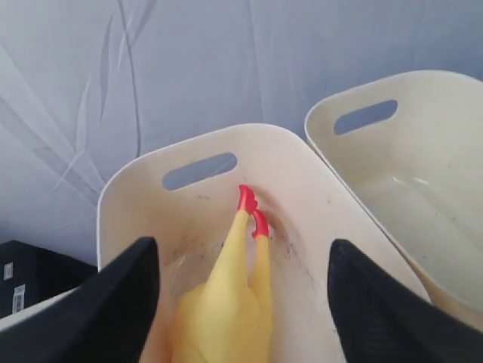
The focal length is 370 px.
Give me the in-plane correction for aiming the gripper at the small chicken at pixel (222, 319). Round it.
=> 1 cm to the left / 12 cm down
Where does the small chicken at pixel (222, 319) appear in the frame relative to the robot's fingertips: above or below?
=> below
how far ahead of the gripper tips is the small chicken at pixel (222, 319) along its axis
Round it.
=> 11 cm
